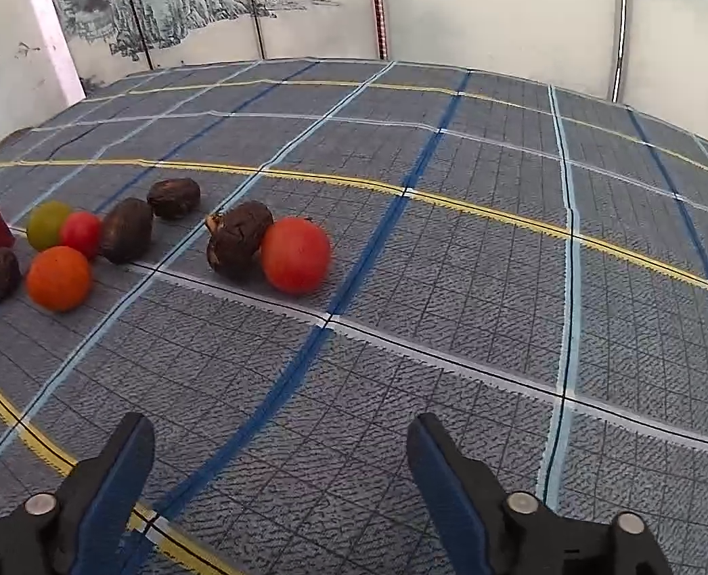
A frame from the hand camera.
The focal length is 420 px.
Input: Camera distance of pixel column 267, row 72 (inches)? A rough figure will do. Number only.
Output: 20
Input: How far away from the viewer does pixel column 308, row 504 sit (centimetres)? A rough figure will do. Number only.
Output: 12
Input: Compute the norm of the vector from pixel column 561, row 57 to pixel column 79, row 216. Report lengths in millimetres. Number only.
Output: 839
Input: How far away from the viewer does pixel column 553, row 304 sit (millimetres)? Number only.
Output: 182
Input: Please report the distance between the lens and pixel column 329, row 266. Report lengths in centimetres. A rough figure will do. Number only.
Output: 21
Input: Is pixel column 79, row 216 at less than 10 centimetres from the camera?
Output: Nope
